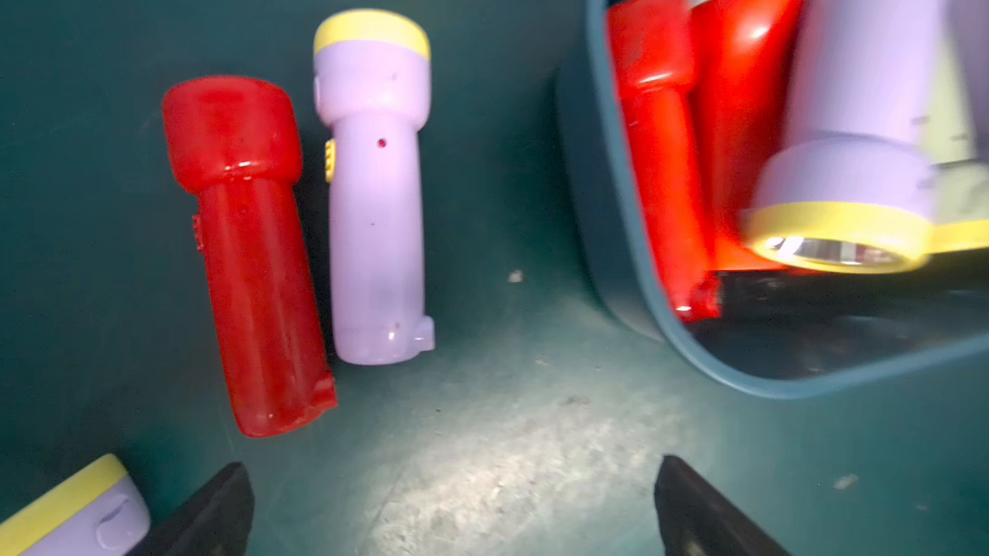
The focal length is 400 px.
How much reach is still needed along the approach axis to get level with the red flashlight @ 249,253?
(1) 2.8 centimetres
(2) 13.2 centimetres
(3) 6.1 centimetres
(3) 6.1 centimetres
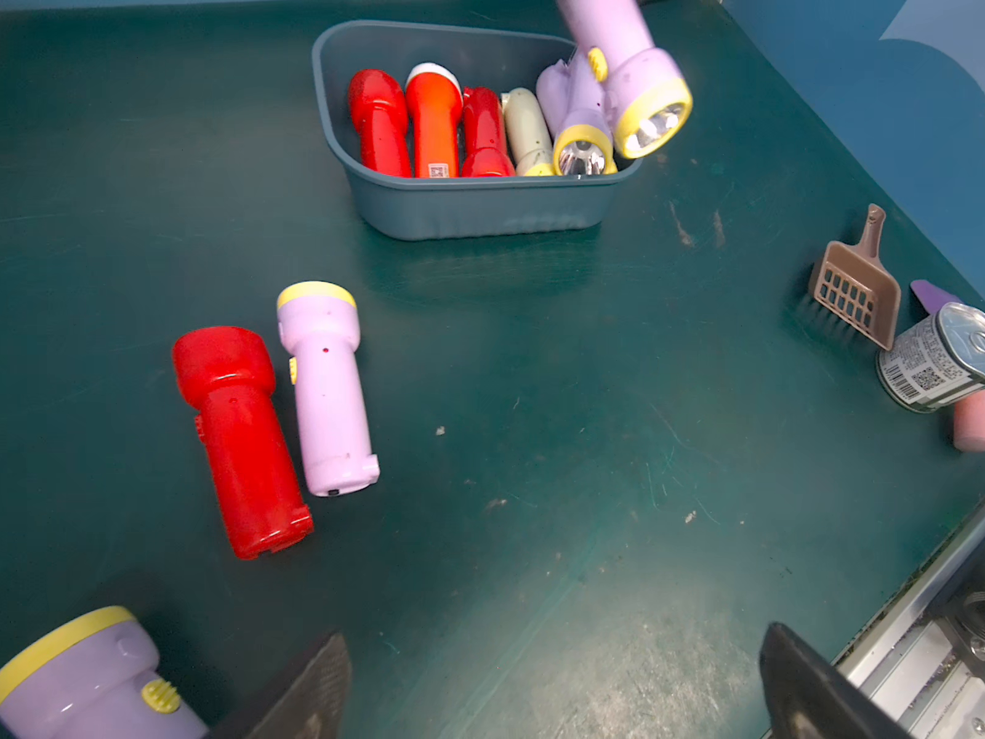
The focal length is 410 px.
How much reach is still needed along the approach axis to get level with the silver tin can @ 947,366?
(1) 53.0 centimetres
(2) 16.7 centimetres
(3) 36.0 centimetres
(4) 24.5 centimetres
(4) 24.5 centimetres
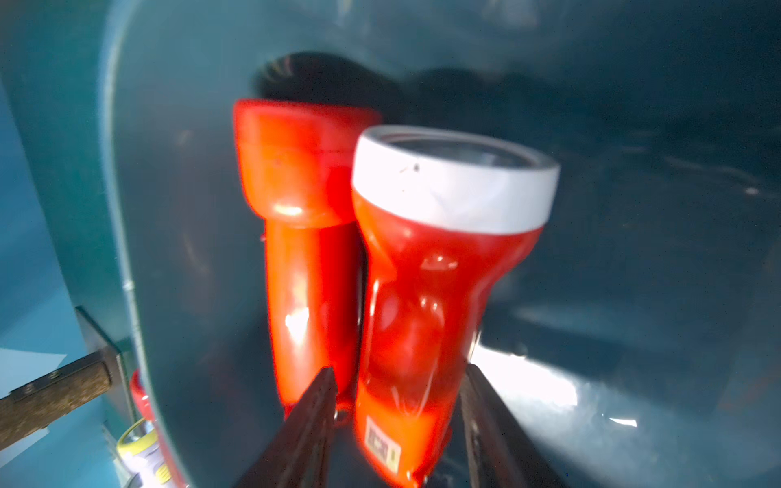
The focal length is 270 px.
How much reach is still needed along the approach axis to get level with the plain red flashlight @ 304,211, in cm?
0.7 centimetres.
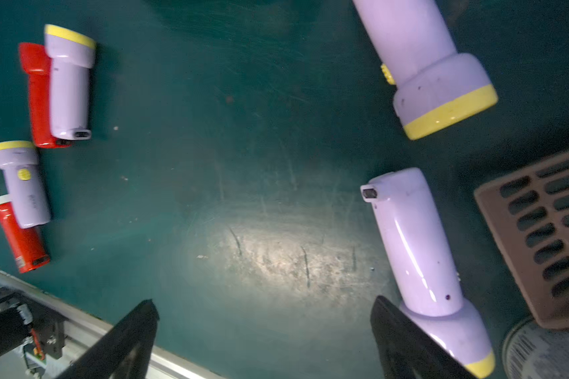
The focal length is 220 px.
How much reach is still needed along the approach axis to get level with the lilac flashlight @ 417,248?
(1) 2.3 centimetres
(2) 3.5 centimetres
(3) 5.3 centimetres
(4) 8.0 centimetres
(3) 5.3 centimetres
